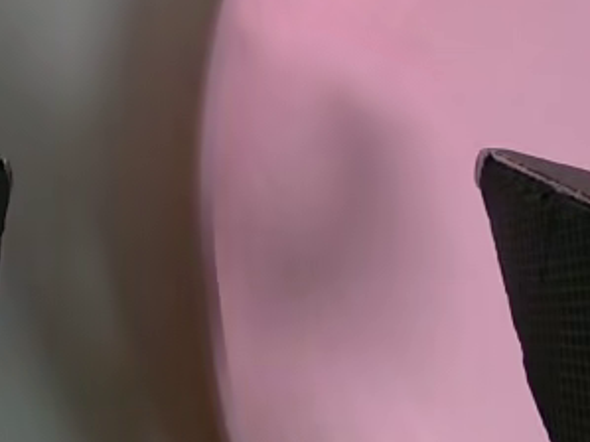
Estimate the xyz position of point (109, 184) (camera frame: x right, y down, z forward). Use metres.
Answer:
(-0.030, -0.006, 0.123)

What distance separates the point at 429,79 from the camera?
5.68 inches

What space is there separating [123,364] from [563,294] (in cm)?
6.4

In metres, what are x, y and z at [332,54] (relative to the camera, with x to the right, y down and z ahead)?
(0.006, -0.028, 0.132)

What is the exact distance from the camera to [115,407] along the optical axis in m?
0.118

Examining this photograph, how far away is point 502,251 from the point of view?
10.4 cm

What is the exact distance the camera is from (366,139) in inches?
5.46

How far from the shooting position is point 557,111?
6.44 inches

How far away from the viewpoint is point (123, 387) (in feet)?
0.391

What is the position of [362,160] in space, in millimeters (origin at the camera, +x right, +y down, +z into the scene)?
(11, -11, 139)

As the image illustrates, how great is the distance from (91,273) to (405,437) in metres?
0.061

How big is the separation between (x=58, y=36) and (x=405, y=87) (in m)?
0.062

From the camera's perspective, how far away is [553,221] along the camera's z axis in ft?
0.293

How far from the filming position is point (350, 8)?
0.133 m

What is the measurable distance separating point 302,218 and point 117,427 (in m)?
0.045

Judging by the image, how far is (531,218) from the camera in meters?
0.095
